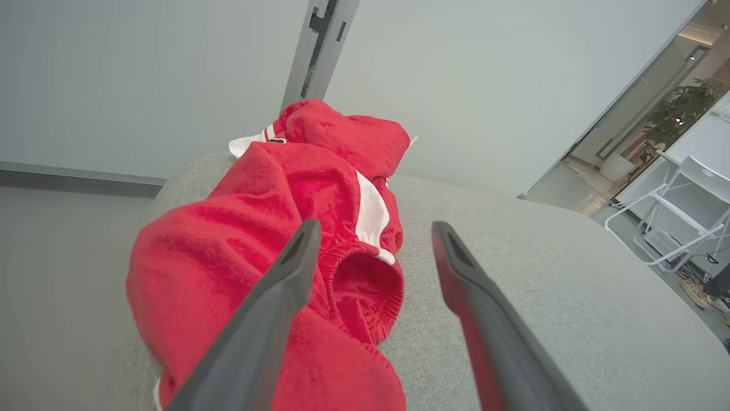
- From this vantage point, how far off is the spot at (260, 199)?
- Roughly 16.3 cm from the viewpoint.
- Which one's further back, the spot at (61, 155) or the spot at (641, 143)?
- The spot at (641, 143) is farther.
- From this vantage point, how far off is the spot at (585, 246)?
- About 53.4 cm from the camera.
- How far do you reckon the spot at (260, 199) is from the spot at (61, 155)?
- approx 63.8 cm
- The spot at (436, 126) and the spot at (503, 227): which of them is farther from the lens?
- The spot at (436, 126) is farther.
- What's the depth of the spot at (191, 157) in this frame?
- Close to 60.1 cm.
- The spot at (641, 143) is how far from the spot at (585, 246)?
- Roughly 350.6 cm in a straight line.
